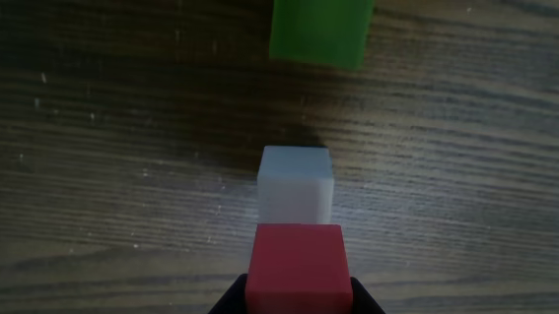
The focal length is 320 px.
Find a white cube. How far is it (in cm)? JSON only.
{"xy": [296, 185], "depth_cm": 10.6}
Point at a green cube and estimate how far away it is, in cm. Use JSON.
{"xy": [320, 30], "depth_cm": 8.4}
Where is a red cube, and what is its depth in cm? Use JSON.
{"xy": [298, 265], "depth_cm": 8.4}
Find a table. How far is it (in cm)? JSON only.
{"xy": [104, 148], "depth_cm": 12.9}
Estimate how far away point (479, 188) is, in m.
0.137
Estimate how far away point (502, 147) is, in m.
0.128
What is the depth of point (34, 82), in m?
0.117
